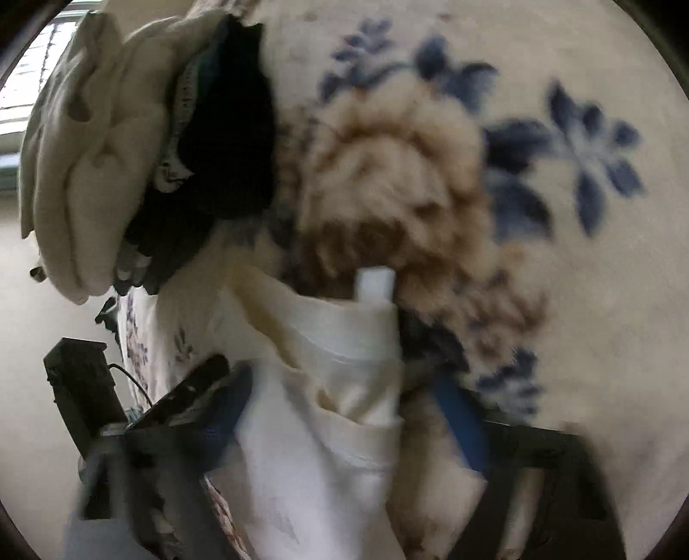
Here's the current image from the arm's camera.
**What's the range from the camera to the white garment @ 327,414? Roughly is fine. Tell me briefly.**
The distance between the lens and the white garment @ 327,414 is 5 inches.

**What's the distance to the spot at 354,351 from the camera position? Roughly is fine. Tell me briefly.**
The z-distance from the camera to the spot at 354,351 is 5 inches.

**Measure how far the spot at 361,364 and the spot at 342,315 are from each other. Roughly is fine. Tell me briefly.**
As the crow flies, the spot at 361,364 to the spot at 342,315 is 1 inch.

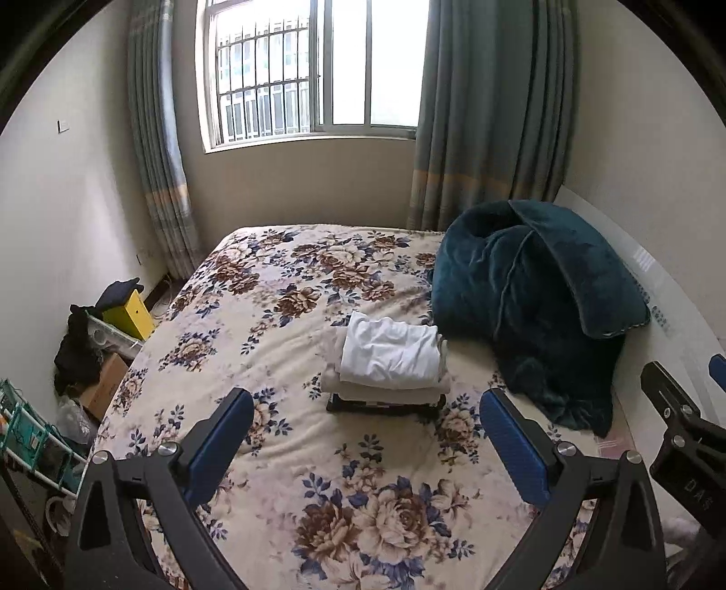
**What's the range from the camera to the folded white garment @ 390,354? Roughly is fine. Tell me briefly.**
The distance between the lens and the folded white garment @ 390,354 is 22 inches.

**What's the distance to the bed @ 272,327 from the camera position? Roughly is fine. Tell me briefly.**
The z-distance from the camera to the bed @ 272,327 is 31 inches.

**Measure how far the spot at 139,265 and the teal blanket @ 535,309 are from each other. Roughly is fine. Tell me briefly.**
As the crow flies, the spot at 139,265 to the teal blanket @ 535,309 is 83 inches.

